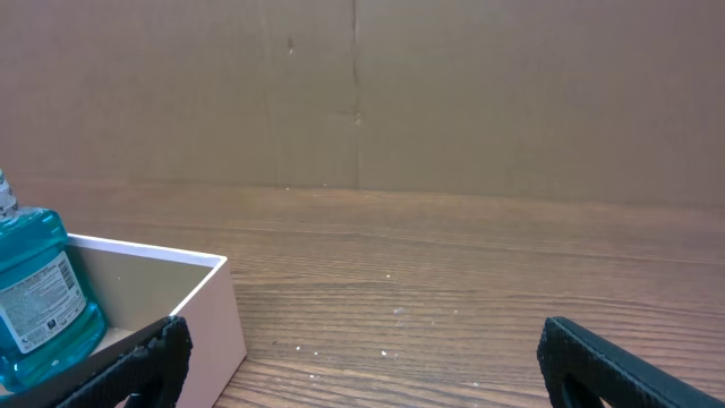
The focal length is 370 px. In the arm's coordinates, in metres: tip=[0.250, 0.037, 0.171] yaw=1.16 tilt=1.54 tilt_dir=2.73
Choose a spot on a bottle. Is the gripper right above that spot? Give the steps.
Bottle: at (53, 324)
Spot straight below the gripper: below the picture
Gap right in the picture: about -0.243 m
Gap up in the picture: about 0.143 m
Picture right, in the arm's axes = (cos(yaw), sin(yaw)) = (cos(1.16), sin(1.16)) = (0.399, 0.917)
Picture up, in the arm's axes = (-sin(yaw), cos(yaw)) = (-0.917, 0.399)
Move = gap right * picture right + gap up * picture up = -0.243 * (0.399, 0.917) + 0.143 * (-0.917, 0.399) = (-0.228, -0.166) m
Goal = tip + move = (0.250, 0.037) + (-0.228, -0.166) = (0.022, -0.129) m
Distance to move = sqrt((-0.228)^2 + (-0.166)^2) = 0.282 m
Lined up (within 0.02 m)? 0.282 >= 0.02, so no
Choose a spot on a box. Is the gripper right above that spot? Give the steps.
Box: at (154, 282)
Spot straight below the gripper: below the picture
Gap right in the picture: about -0.176 m
Gap up in the picture: about 0.177 m
Picture right, in the arm's axes = (cos(yaw), sin(yaw)) = (cos(1.16), sin(1.16)) = (0.399, 0.917)
Picture up, in the arm's axes = (-sin(yaw), cos(yaw)) = (-0.917, 0.399)
Move = gap right * picture right + gap up * picture up = -0.176 * (0.399, 0.917) + 0.177 * (-0.917, 0.399) = (-0.233, -0.091) m
Goal = tip + move = (0.250, 0.037) + (-0.233, -0.091) = (0.017, -0.054) m
Distance to move = sqrt((-0.233)^2 + (-0.091)^2) = 0.250 m
Lined up (within 0.02 m)? 0.250 >= 0.02, so no
